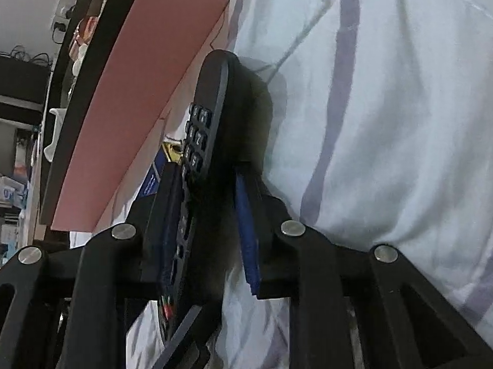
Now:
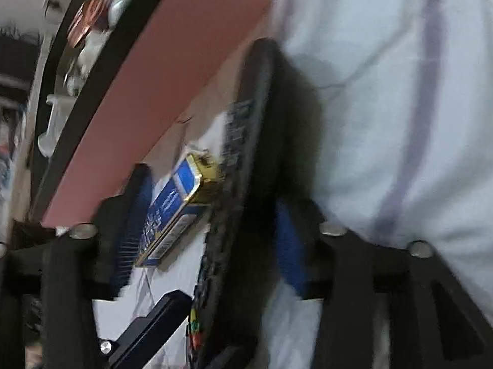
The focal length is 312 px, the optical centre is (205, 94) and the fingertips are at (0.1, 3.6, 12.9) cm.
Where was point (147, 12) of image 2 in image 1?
[120, 22]
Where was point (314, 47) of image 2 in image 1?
[257, 35]
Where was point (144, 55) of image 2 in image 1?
[116, 61]
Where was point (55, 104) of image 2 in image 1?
[57, 117]
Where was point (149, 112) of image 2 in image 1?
[130, 111]
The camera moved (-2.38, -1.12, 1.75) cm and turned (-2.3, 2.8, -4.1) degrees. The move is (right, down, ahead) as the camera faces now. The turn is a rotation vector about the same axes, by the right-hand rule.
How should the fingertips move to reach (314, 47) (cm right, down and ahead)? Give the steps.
Match in image 1: (257, 35)
Lens distortion: small
Without the rotation = (257, 35) rotated by (2.3, -2.8, 4.1) degrees = (246, 26)
Shift in x = 246 - 314 = -68 px
Pixels from centre = 246 - 205 = 41 px
Depth = (focal length * move right - pixels from centre * move ahead) / shift = (312 * (-2.38) - 41 * 1.75) / (-68) = (-742.56 - 71.75) / (-68) = -814.31 / (-68) = 12.0 cm
Right of the camera ~ 4.4 cm
Down from the camera ~ -1.9 cm
From the fingertips = (right, down, depth) - fingertips = (4.4, -1.9, 12.0) - (0.1, 3.6, 12.9) = (4.3, -5.5, -0.9) cm
If I closed now, would that point be between the fingertips? no
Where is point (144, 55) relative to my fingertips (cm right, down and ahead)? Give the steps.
Match in image 1: (116, 61)
Lens distortion: small
Without the rotation = (116, 61) rotated by (2.3, -2.8, 4.1) degrees = (102, 41)
Shift in x = 102 - 144 = -42 px
Pixels from centre = 102 - 205 = -103 px
Depth = (focal length * move right - pixels from centre * move ahead) / shift = (312 * (-2.38) - (-103) * 1.75) / (-42) = (-742.56 - (-180.25)) / (-42) = -562.31 / (-42) = 13.4 cm
Right of the camera = (x - centre x) * depth / focal length = (144 - 205) * 13.4 / 312 = -2.6 cm
Down from the camera = (y - centre y) * depth / focal length = (55 - 94) * 13.4 / 312 = -1.7 cm
From the fingertips = (right, down, depth) - fingertips = (-2.6, -1.7, 13.4) - (0.1, 3.6, 12.9) = (-2.7, -5.3, 0.5) cm
If I closed now, would that point be between the fingertips? no
